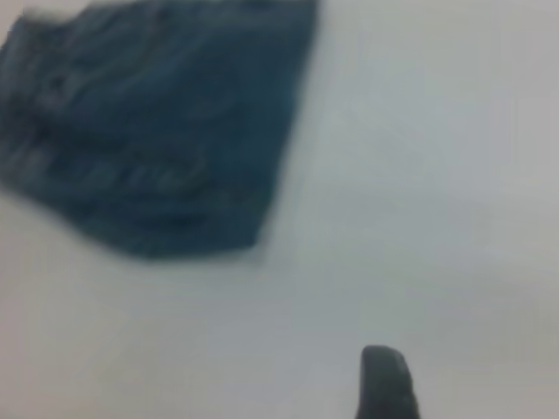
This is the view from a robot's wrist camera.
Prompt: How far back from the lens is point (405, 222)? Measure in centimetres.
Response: 46.3 centimetres.

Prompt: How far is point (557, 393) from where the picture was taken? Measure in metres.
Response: 0.390 metres.

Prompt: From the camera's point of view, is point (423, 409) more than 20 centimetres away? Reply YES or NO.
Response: YES.

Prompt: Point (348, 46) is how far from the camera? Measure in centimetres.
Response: 54.8 centimetres.

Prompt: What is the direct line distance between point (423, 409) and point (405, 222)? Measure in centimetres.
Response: 13.4 centimetres.

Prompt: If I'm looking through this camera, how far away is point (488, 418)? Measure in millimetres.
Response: 388 millimetres.

